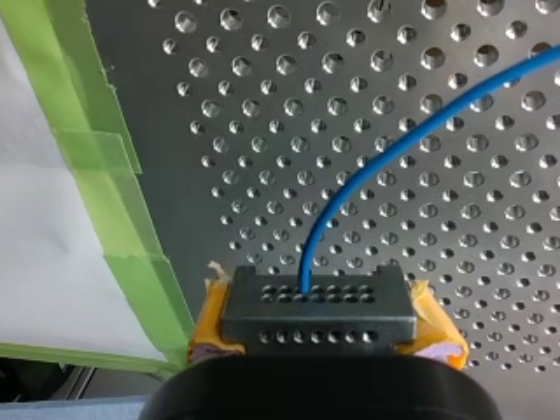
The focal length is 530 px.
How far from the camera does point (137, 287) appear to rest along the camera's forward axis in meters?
0.362

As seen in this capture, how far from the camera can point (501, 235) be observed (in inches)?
10.28

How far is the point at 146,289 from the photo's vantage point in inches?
14.22

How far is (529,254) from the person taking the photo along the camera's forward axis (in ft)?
0.884

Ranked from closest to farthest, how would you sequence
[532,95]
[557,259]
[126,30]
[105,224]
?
[532,95], [126,30], [557,259], [105,224]

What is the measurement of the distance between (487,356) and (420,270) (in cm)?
9.1

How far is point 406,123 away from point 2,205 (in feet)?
0.836

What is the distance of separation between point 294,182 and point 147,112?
0.260 feet

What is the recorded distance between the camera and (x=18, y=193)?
328 mm

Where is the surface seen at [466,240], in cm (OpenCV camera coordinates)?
(9.8, 1.6, 27.1)

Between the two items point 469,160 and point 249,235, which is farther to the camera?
point 249,235

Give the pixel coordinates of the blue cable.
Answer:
(424,123)

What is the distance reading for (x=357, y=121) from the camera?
241 mm

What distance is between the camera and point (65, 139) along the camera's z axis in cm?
28.6

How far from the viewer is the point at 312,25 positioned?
0.213 metres

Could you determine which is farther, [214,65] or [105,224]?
[105,224]

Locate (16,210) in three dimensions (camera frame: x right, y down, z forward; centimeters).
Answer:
(-16.4, 0.1, 34.0)
